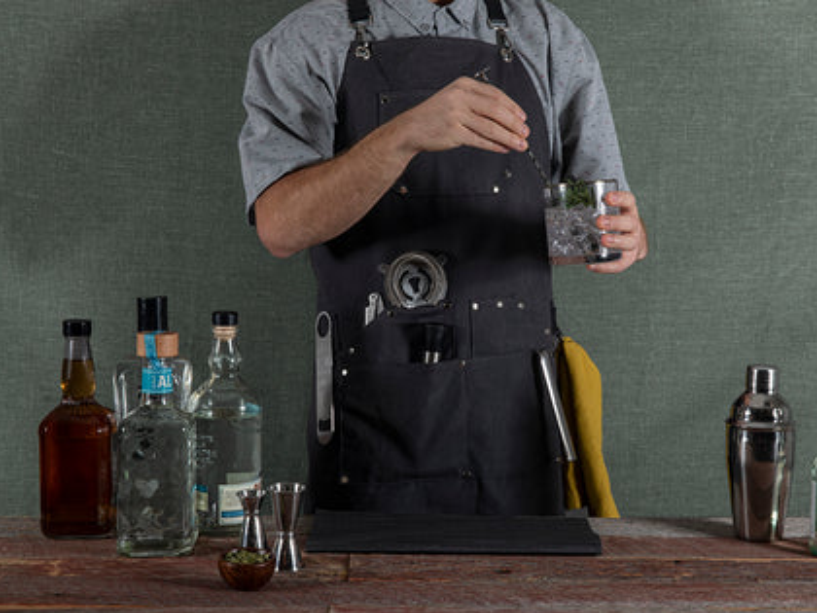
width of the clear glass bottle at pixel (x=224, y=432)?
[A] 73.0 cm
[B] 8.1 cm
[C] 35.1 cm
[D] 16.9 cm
[B]
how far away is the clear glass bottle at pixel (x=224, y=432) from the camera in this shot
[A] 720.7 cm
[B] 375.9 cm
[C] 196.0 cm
[C]
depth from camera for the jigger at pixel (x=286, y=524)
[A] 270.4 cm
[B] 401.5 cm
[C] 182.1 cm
[C]
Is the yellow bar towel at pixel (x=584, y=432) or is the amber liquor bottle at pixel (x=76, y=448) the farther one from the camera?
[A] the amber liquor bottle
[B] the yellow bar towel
[B]
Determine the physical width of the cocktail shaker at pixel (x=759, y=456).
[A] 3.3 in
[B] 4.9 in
[A]
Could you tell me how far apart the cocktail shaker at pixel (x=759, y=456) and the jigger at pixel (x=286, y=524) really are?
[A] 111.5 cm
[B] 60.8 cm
[B]
